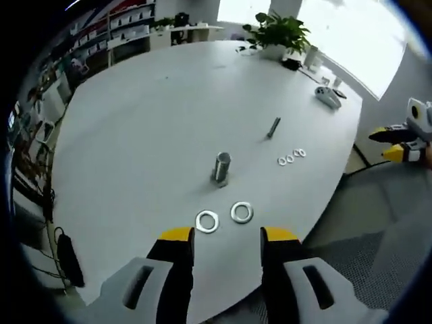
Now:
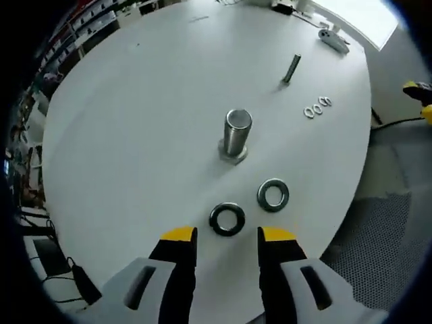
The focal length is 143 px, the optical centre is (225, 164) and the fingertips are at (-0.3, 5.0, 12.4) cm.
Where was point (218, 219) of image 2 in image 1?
[200, 221]
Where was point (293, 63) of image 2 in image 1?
[274, 123]
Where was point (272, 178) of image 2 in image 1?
[243, 201]
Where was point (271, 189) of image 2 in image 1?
[240, 208]
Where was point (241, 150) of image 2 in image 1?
[224, 178]
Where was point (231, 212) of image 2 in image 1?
[210, 218]
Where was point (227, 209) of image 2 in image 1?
[207, 215]
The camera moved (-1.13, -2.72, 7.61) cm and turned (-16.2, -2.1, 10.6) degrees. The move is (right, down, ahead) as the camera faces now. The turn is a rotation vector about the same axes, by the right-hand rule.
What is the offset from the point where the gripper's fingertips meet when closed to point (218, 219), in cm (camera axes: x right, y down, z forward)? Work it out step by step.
Same point in image 1: (200, 221)
Lens distortion: small
Corrected for the turn = (200, 221) rotated by (16.2, 2.1, -10.6) degrees = (213, 181)
Disparity in y = 181 − 219 = -38 px
Pixels from centre = 181 − 164 = 17 px
Depth = (focal length × move down − pixels from centre × move ahead) ÷ disparity = (143 × (-2.72) − 17 × 7.61) ÷ (-38) = (-388.96 − 129.37) ÷ (-38) = -518.33 ÷ (-38) = 13.6 cm
Right of the camera ≈ -0.7 cm
Down from the camera ≈ 5.5 cm
Offset = (right, down, depth) − fingertips = (-0.7, 5.5, 13.6) − (-0.3, 5.0, 12.4) = (-0.4, 0.5, 1.2) cm
Would closing now pinch that exact spot? maybe
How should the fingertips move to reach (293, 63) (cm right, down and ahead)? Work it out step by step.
Same point in image 1: (274, 123)
Lens distortion: too large to triangulate
Depth ≈ 15.0 cm
Right of the camera ≈ 9.6 cm
Down from the camera ≈ -14.3 cm
Offset = (right, down, depth) − fingertips = (9.6, -14.3, 15.0) − (-0.3, 5.0, 12.4) = (9.9, -19.3, 2.6) cm
Would closing now pinch that exact spot? no
